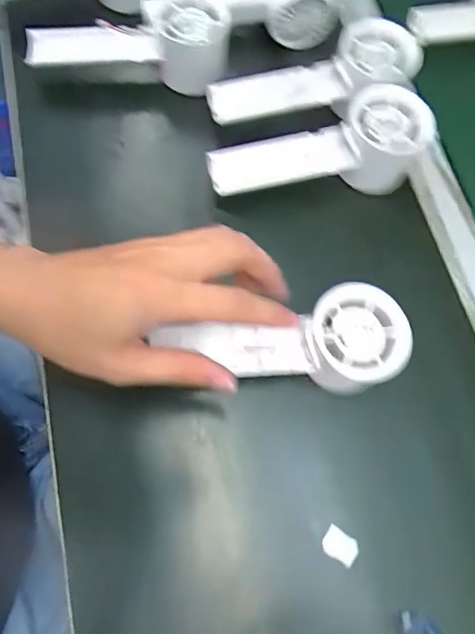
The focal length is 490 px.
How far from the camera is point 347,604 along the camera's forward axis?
0.350 meters

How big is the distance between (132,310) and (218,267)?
0.050 meters

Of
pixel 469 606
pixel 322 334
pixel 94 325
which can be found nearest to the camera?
pixel 94 325

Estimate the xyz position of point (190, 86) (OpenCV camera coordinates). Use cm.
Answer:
(-3.9, -19.2, 39.9)

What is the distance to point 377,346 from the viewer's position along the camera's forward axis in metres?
0.301

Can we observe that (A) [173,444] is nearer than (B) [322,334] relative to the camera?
No

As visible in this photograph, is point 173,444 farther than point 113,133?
No

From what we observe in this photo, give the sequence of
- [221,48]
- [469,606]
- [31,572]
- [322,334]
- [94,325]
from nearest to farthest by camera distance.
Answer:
[94,325] < [322,334] < [469,606] < [221,48] < [31,572]

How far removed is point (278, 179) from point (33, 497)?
35.7 centimetres

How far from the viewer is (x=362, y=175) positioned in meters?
0.371

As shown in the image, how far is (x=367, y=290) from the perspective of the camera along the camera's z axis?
0.305 m

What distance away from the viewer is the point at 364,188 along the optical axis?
389 mm

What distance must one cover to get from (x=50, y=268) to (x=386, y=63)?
30.3cm

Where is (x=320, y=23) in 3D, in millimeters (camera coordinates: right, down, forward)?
(70, -249, 409)

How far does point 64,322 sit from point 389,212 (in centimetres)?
26.2

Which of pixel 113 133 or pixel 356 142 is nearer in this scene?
pixel 356 142

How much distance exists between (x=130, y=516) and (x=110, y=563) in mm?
35

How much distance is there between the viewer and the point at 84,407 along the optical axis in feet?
1.222

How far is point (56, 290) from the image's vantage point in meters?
0.243

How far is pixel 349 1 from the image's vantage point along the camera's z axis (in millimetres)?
485

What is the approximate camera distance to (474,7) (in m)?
0.427

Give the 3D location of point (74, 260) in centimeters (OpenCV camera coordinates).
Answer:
(-8.4, -2.9, 24.8)

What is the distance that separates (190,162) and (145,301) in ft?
0.783
